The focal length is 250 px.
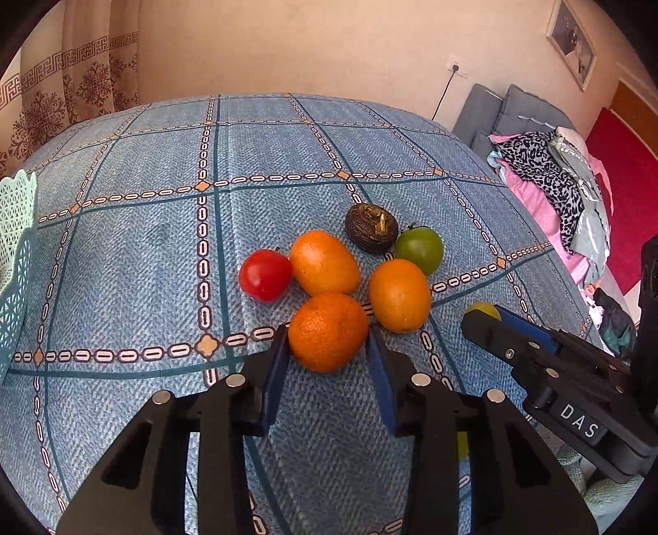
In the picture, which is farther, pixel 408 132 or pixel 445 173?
pixel 408 132

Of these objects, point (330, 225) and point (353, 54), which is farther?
point (353, 54)

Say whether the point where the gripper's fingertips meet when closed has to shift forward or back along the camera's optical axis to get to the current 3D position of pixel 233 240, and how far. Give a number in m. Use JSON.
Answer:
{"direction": "forward", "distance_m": 0.030}

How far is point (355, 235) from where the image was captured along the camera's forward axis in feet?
0.562

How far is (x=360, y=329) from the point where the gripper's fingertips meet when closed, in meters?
0.025

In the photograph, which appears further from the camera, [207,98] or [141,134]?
[207,98]

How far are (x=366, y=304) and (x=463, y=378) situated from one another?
0.084 metres

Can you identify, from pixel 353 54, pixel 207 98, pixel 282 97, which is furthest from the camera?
pixel 353 54

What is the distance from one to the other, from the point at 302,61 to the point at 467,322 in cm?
113.8

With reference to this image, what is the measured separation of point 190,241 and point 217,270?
3.2 centimetres

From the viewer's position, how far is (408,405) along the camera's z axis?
7.1 centimetres

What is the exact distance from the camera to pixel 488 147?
1110mm

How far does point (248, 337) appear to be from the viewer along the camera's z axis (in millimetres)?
126

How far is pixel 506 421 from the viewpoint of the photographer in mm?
52

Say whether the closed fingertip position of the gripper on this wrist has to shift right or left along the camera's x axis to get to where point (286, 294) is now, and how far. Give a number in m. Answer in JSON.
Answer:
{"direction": "left", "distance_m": 0.023}

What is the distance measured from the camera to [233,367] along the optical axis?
114 millimetres

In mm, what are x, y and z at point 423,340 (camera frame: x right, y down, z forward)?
(62, 45, 148)

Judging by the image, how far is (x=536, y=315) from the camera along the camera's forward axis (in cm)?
18.0

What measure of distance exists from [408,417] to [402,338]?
0.272 ft

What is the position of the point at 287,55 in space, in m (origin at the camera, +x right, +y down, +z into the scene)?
(-0.160, -0.878, 0.752)

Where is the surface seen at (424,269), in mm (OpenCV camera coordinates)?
(67, 0, 164)

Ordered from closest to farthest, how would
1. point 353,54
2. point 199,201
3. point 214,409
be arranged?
1. point 214,409
2. point 199,201
3. point 353,54

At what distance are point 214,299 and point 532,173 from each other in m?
1.527

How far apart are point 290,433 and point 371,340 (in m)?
0.060

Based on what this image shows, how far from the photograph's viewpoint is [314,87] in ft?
2.986

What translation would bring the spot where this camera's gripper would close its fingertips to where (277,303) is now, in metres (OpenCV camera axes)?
(-0.028, -0.015, 0.011)

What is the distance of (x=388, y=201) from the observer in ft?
0.733
